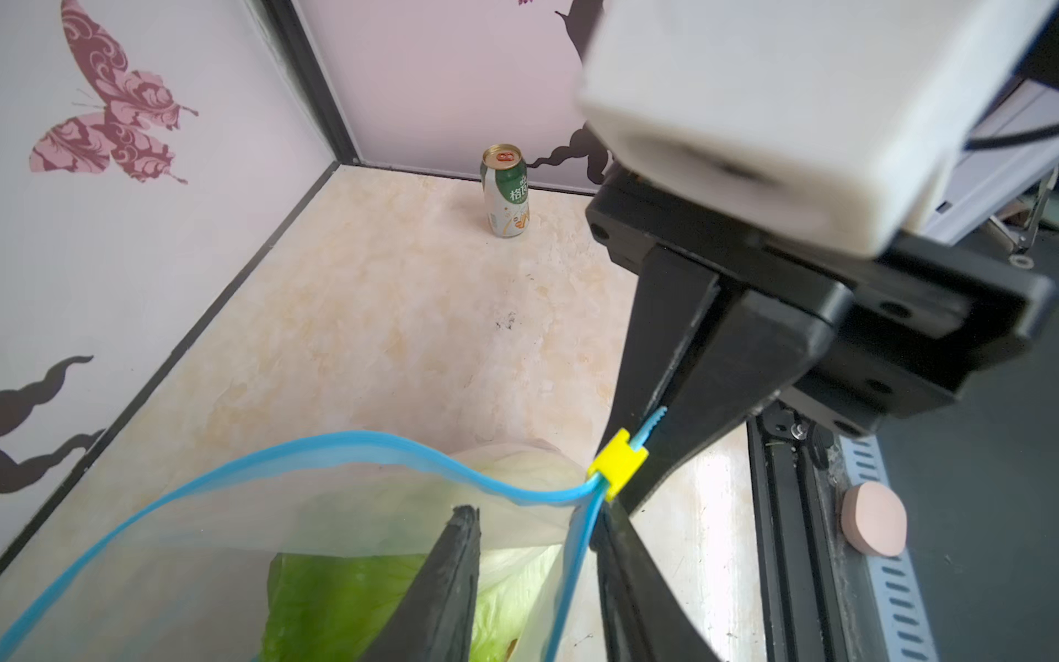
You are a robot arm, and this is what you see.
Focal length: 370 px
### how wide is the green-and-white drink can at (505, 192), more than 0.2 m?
no

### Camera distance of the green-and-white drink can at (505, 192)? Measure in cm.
51.0 cm

